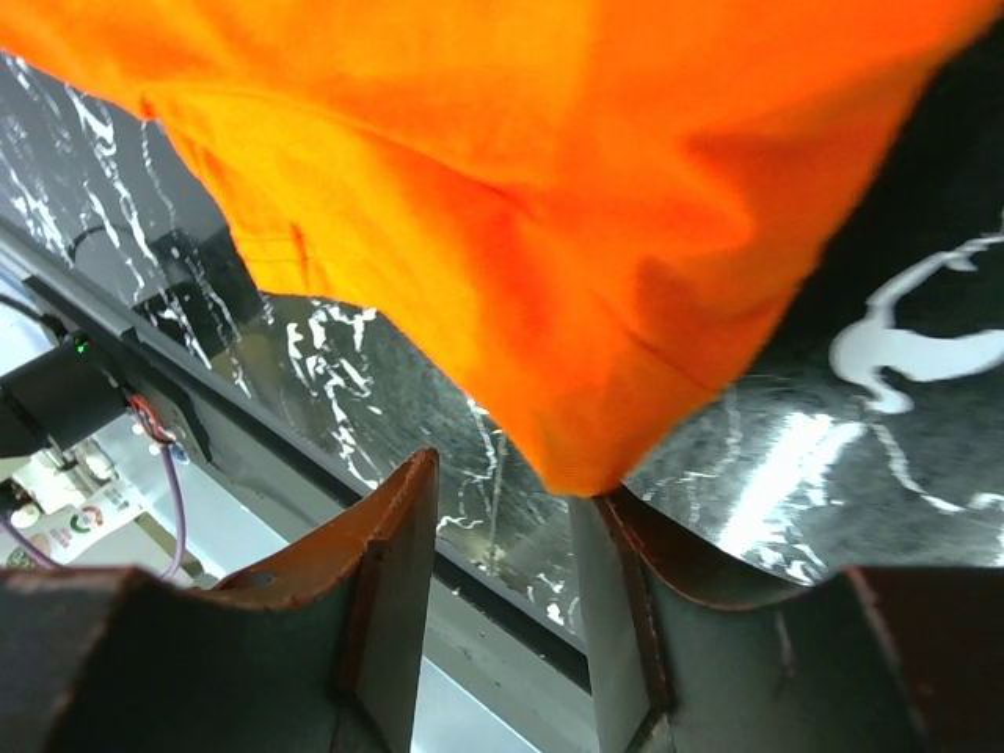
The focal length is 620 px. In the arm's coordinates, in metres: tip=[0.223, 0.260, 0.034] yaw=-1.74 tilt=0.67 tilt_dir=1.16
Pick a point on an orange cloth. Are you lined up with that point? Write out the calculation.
Orange cloth: pixel (587, 195)
Where the gripper would land if lowered straight down: (562, 401)
Gap right in the image ~ 0.011 m
Gap up in the image ~ 0.067 m
Image right, in the arm's axes = (cos(yaw), sin(yaw)) = (cos(-1.74), sin(-1.74)) = (-0.168, -0.986)
Image up, in the arm's axes = (-sin(yaw), cos(yaw)) = (0.986, -0.168)
Move = gap right * image right + gap up * image up = 0.011 * (-0.168, -0.986) + 0.067 * (0.986, -0.168) = (0.064, -0.022) m
New position = tip + move = (0.223, 0.260) + (0.064, -0.022) = (0.287, 0.238) m
Distance to move = sqrt(0.064**2 + (-0.022)**2) = 0.068 m
Lined up (within 0.02 m)? 0.068 >= 0.02, so no
